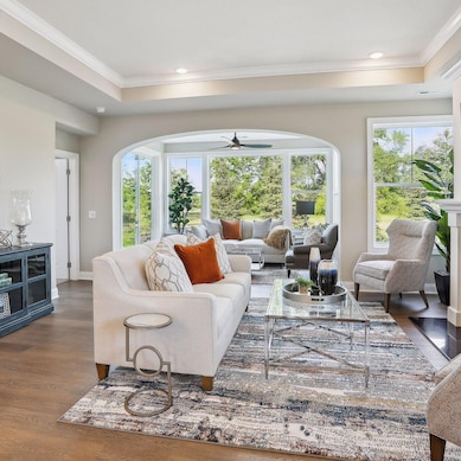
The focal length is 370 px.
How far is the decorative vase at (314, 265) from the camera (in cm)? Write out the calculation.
Opposite edges: (316, 246), (313, 284)
True size ≈ 32.4 cm
Size in the image = √((316 - 313)² + (284 - 246)²) = 38 px
Depth = focal length × true size / size in the image = 370 × 32.4 / 38 = 315.5 cm
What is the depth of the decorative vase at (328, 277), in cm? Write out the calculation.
Opposite edges: (327, 259), (327, 295)
True size ≈ 28.2 cm
Size in the image = 295 - 259 = 36 px
Depth = focal length × true size / size in the image = 370 × 28.2 / 36 = 289.8 cm
